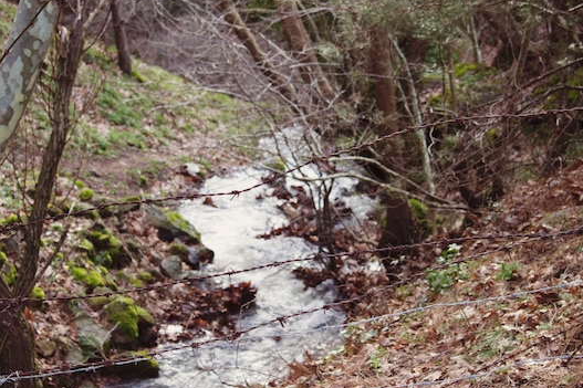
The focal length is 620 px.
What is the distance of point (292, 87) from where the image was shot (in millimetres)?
8862

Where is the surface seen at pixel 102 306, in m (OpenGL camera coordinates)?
(-2.43, -1.45, -7.94)

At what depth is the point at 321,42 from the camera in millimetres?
10520

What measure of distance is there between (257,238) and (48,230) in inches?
147

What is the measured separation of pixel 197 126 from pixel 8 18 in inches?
229

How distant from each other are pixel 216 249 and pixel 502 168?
16.7ft

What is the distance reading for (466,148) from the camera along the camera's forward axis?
7.34 m

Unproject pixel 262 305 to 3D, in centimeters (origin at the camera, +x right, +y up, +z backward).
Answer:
(-42, -161, -893)

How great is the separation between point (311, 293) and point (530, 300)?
471 centimetres

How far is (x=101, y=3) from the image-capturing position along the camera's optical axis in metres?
4.66

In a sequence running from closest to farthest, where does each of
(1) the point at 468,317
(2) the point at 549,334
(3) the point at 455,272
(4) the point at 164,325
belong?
1. (2) the point at 549,334
2. (1) the point at 468,317
3. (3) the point at 455,272
4. (4) the point at 164,325

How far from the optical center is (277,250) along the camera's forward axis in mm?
10631

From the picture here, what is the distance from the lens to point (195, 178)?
554 inches

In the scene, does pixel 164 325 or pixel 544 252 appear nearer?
pixel 544 252

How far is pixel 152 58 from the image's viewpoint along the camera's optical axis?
23001 mm

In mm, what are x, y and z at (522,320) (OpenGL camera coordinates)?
(1701, -928, -4549)

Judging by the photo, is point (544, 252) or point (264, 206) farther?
point (264, 206)

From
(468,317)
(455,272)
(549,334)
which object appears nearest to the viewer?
(549,334)

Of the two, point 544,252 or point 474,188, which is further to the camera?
point 474,188

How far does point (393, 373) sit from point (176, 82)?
16573 mm

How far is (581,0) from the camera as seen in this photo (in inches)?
358

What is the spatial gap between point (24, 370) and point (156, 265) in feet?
18.2

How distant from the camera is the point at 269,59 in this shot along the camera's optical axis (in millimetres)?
9243
